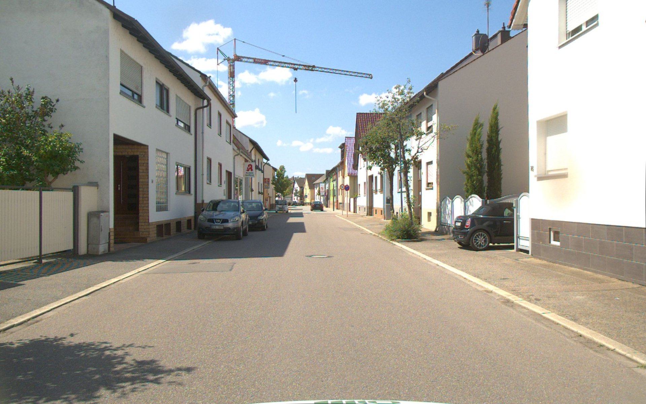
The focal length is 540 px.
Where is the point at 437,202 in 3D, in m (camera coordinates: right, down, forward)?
(5.21, 0.16, 25.83)

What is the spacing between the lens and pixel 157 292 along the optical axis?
925 cm

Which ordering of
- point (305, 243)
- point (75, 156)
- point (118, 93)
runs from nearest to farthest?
point (75, 156)
point (118, 93)
point (305, 243)

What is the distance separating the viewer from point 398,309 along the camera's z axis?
7602mm

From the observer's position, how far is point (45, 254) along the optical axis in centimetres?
1286

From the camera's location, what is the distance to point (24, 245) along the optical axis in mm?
11993

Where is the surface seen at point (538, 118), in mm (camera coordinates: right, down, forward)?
(5292, -1933, 13697)

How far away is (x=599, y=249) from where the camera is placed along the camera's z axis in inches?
429

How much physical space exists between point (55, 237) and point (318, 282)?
7298mm

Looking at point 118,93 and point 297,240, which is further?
point 297,240

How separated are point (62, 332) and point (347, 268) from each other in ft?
22.0

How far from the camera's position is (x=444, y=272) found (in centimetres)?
1179

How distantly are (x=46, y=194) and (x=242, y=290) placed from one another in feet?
21.5

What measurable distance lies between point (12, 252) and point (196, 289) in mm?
4968

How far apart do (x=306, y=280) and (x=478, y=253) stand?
22.9 ft

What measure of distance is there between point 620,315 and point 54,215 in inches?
480

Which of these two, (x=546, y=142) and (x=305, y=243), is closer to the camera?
(x=546, y=142)

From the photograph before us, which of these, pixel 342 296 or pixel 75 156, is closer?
pixel 342 296

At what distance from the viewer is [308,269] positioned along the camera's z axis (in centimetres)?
1177

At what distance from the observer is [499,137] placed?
83.9 feet

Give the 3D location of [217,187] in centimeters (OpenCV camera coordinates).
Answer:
(-662, -62, 3239)

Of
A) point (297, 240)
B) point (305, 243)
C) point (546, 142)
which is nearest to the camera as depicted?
point (546, 142)

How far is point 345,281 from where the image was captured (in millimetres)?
10154
